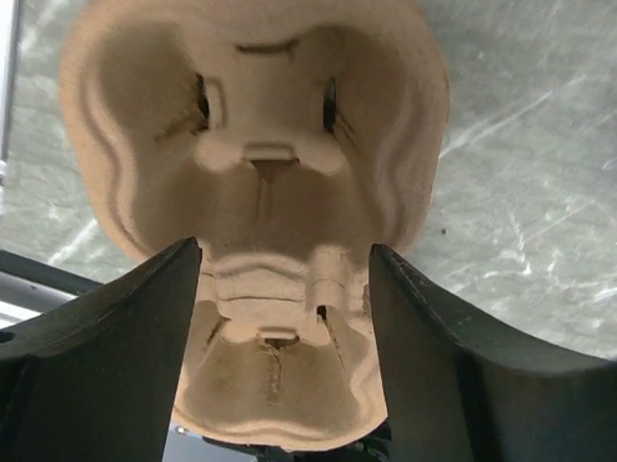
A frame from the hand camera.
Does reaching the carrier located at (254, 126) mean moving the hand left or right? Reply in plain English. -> To grasp the carrier located at (254, 126), the jaws have to slide left.
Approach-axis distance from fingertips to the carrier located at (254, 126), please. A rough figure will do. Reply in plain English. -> The along-axis distance from the fingertips to the carrier located at (254, 126) works out to 0.05 m.
